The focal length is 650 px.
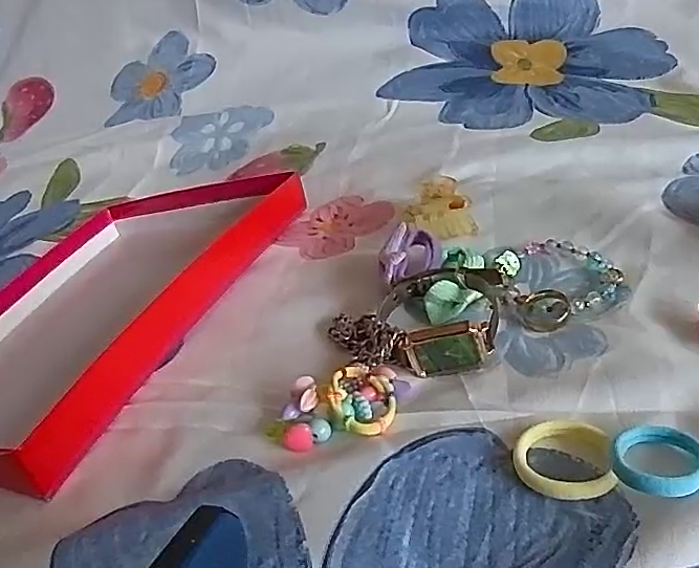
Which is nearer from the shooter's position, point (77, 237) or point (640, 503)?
point (640, 503)

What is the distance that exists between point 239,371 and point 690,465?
211 mm

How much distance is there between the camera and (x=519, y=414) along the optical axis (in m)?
0.239

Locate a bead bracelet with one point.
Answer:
(345,408)

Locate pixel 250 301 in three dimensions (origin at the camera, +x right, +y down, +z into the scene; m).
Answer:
(-0.058, 0.010, 0.375)

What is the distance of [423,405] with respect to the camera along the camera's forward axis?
0.257m

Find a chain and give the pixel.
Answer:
[361, 334]

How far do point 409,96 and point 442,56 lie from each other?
0.261 feet

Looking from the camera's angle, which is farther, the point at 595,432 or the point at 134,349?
the point at 134,349

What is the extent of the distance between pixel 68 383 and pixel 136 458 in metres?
0.112

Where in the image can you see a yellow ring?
(565, 460)

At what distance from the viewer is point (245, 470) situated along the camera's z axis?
0.245m

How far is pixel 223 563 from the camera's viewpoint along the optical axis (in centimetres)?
10.2

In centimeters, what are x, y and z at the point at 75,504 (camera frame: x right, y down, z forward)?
(-12.1, 8.9, 24.7)

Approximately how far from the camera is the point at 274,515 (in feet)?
0.689

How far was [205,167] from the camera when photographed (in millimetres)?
622

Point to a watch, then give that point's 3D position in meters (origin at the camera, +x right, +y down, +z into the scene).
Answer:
(450, 352), at (0.044, 0.030, 0.280)

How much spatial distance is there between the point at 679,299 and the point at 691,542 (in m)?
0.155

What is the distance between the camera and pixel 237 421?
274 mm

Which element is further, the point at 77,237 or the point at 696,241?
the point at 77,237

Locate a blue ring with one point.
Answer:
(661, 462)

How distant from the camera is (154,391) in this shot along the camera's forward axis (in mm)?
311
